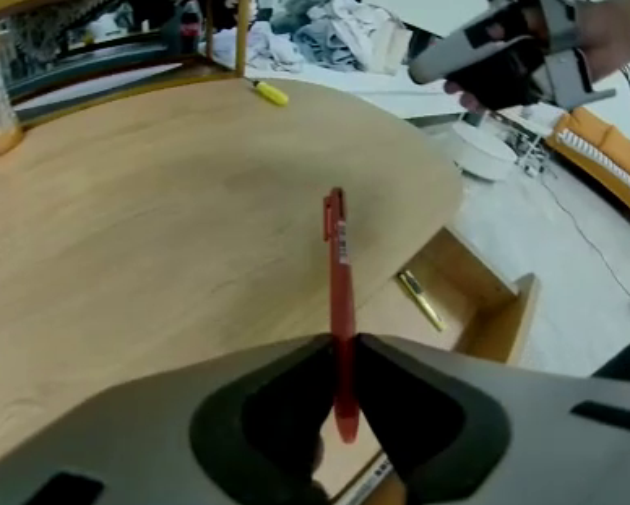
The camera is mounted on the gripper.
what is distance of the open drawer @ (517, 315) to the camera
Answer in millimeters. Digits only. 229
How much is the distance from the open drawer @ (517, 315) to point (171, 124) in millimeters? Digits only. 506
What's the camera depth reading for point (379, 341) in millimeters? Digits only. 98
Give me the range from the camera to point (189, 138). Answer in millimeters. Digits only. 271
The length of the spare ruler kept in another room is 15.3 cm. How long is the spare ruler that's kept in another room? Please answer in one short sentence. The spare ruler is 15.3 cm long.
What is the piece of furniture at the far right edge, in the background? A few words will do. An orange sofa
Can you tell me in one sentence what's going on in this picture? A gripper holds a red pen over a light wooden desk with an open drawer, while a hand holds another gripper-like device at the upper right and clothes lie piled in the background.
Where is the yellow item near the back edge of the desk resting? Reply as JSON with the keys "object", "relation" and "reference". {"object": "yellow item", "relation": "on", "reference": "wooden desk"}
